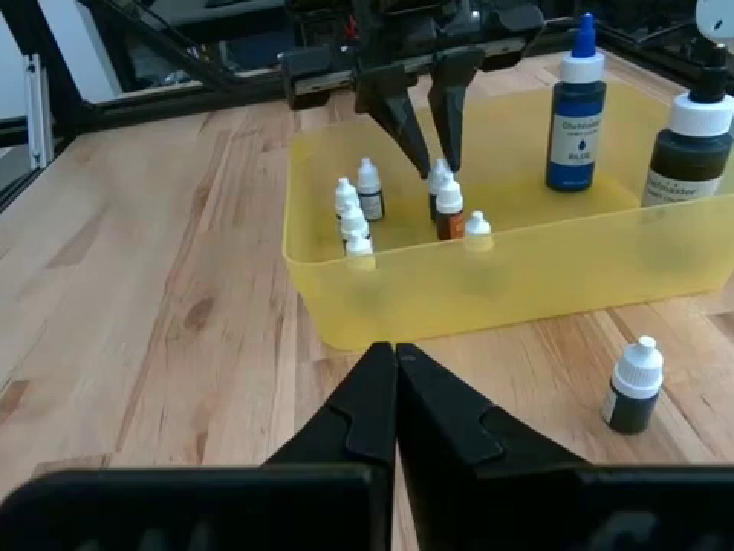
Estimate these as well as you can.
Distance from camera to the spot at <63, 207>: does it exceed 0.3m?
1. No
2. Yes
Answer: 2. Yes
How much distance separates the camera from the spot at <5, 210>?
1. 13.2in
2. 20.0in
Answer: 2. 20.0in
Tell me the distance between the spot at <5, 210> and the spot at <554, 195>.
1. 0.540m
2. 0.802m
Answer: 1. 0.540m
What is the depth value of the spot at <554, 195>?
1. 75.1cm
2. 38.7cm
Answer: 2. 38.7cm
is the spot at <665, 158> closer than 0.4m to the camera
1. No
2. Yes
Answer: 2. Yes
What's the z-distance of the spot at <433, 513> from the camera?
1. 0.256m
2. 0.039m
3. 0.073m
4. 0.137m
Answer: 3. 0.073m
